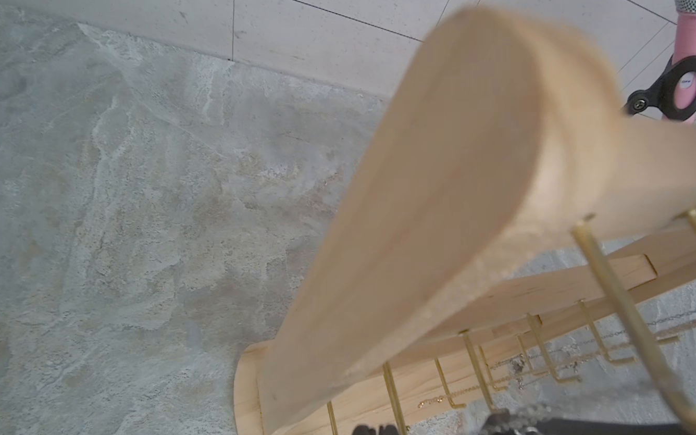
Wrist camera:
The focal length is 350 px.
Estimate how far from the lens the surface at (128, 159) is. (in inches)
12.8
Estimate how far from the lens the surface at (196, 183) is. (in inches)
13.1
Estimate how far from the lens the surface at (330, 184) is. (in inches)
14.8
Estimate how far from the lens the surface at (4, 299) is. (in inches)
9.9
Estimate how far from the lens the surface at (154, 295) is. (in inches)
10.9
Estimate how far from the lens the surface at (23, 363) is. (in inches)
9.3
